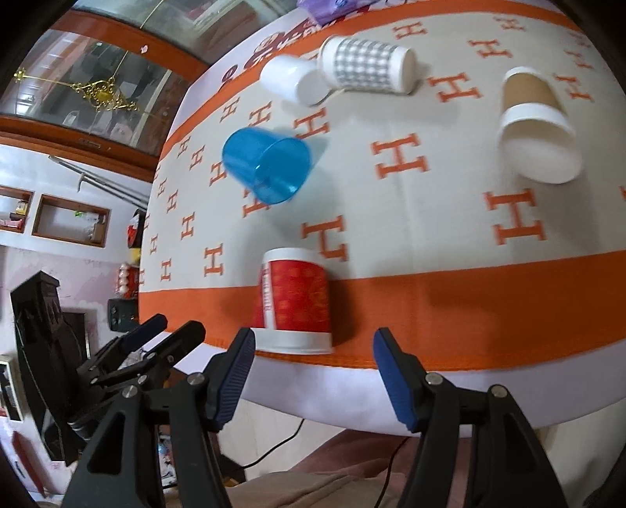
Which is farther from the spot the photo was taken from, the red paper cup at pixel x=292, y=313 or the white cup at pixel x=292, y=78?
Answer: The white cup
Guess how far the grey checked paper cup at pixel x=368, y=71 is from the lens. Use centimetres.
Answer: 16.0 cm
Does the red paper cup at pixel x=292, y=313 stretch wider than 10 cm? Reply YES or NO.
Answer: NO
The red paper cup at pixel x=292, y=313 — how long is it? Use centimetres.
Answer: 7.5 cm
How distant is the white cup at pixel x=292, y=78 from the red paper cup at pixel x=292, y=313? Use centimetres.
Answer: 24.7 cm
